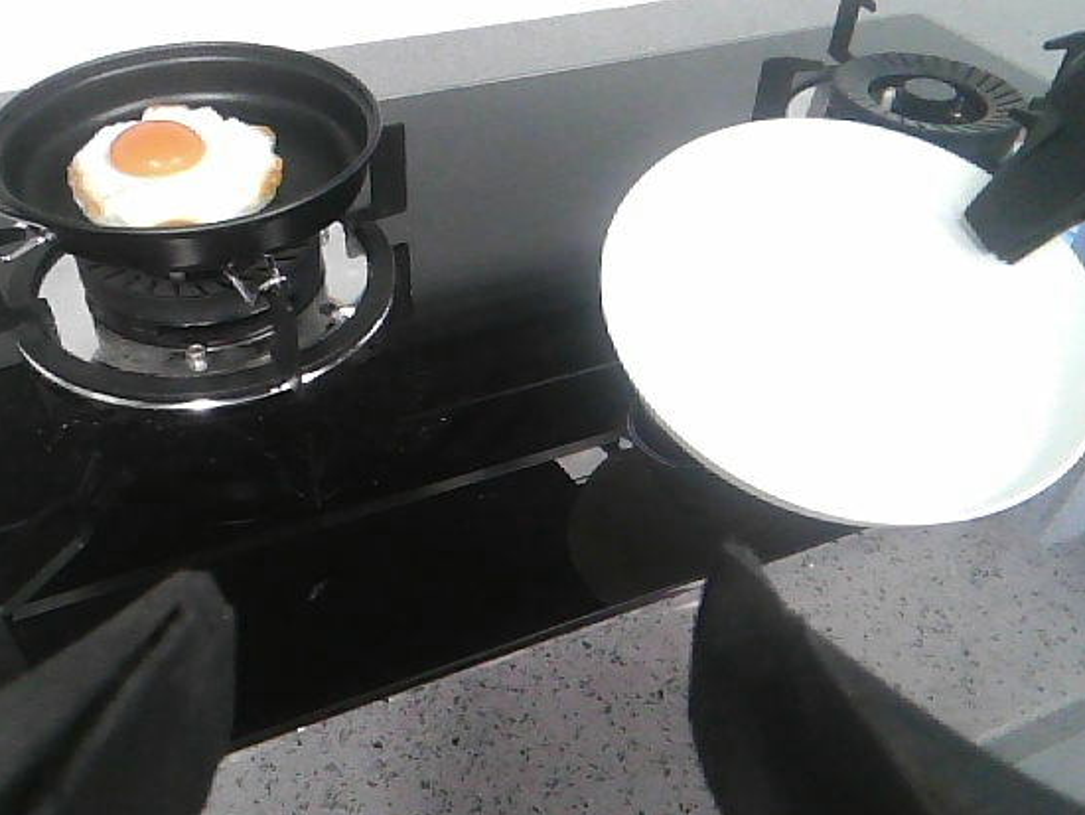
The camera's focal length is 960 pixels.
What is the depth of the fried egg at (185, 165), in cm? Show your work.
Physical span ≈ 8.9 cm
Opposite edges: (70, 165), (283, 165)
Span in the image = 283 − 70 = 213 px
Distance = focal length × physical span / span in the image = 960 × 8.9 / 213 = 40.1 cm
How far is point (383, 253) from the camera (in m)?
0.48
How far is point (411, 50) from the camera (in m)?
0.70
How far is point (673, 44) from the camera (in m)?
0.72
